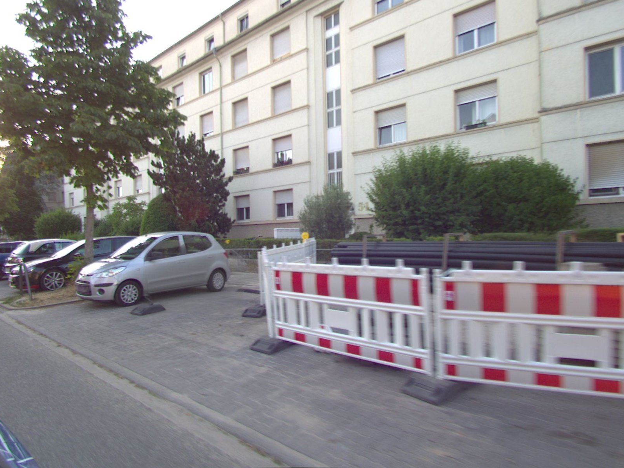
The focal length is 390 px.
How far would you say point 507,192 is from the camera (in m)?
11.1

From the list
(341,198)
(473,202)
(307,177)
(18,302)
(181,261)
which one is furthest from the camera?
(307,177)

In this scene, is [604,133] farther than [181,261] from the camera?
Yes

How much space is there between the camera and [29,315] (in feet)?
25.9

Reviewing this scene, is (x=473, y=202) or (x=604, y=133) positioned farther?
(x=604, y=133)

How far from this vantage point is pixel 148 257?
7631 mm

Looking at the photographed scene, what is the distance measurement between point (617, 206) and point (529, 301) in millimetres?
7743

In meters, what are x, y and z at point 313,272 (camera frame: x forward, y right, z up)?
(4.48, 0.02, -0.43)

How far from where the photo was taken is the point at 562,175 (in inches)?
455

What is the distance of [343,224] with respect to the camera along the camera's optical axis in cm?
1357

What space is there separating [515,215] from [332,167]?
12977 mm

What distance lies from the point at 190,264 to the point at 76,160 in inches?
183

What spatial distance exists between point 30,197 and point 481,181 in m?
51.9

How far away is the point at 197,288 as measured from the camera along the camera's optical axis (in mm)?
8594

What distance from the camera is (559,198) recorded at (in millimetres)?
10389

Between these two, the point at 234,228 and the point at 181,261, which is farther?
the point at 234,228

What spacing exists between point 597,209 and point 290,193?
14.2m

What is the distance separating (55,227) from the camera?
36814 millimetres

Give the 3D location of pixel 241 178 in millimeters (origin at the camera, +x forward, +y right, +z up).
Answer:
(24728, -4533, 3452)

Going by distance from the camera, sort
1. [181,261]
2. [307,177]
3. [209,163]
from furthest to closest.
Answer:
[209,163], [307,177], [181,261]

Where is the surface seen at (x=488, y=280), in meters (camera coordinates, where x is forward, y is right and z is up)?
(3.34, 1.49, -0.38)

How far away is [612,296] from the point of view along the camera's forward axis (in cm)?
302

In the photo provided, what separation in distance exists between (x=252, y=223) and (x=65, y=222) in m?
24.7
